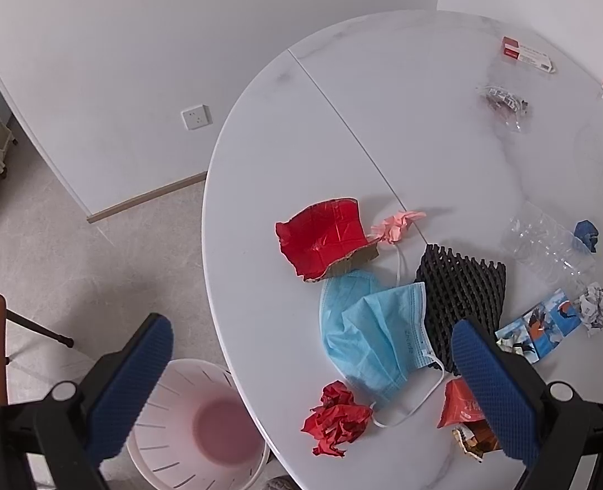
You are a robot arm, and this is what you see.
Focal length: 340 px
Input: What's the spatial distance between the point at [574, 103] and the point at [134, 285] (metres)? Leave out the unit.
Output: 1.430
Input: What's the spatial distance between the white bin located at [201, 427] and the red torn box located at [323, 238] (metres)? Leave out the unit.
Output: 0.542
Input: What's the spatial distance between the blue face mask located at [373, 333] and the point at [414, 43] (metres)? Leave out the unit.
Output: 0.626
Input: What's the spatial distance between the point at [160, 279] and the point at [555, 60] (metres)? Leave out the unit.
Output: 1.428
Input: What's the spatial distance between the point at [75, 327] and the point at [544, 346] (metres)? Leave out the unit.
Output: 1.365
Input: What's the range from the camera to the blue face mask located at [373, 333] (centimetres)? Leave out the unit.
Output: 25.6
